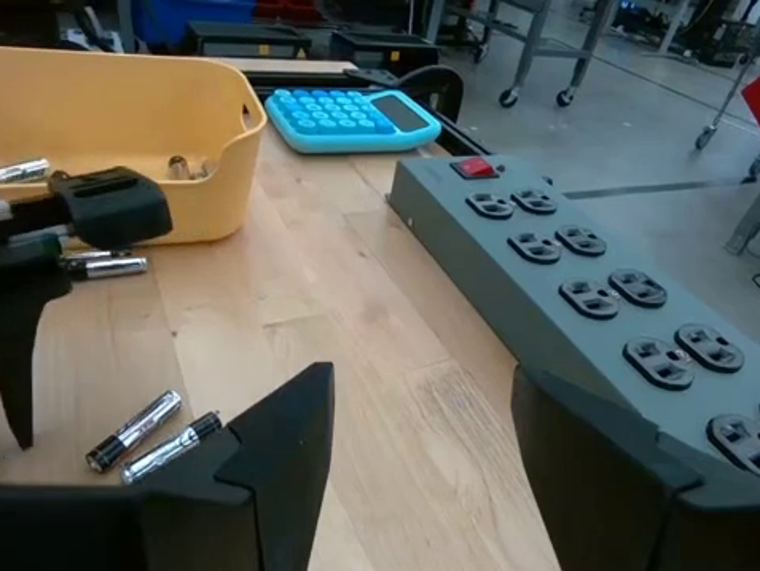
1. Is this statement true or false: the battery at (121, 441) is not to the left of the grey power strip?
false
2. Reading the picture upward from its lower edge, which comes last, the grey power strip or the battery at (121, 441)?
the grey power strip
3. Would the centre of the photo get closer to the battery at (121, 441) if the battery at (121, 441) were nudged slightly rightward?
yes
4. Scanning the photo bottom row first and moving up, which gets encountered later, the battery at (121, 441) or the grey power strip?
the grey power strip
